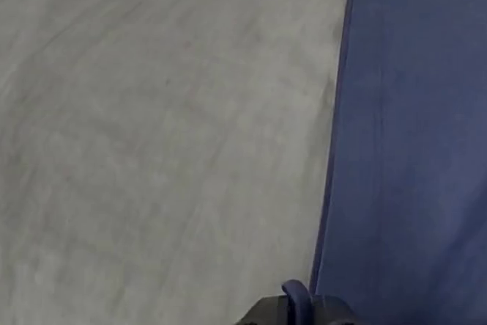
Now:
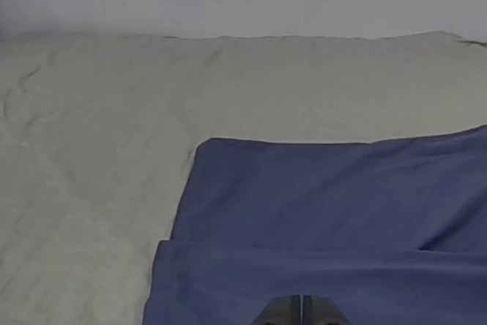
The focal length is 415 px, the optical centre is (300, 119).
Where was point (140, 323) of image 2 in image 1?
[329, 40]
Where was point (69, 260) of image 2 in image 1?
out of view
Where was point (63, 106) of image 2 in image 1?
out of view
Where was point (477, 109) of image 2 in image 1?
out of view
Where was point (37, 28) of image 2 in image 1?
out of view
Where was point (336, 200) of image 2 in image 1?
out of view
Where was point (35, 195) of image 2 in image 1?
out of view
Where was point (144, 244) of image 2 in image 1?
out of view
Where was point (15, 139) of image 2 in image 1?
out of view
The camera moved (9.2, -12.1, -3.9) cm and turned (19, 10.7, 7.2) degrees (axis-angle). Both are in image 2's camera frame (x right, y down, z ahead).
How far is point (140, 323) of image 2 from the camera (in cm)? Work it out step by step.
Match in image 1: (329, 40)
Lens distortion: too large to triangulate
Depth ≈ 27.6 cm
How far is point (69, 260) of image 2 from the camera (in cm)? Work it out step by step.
Match in image 1: out of view, so can't triangulate
Depth ≈ 32.8 cm
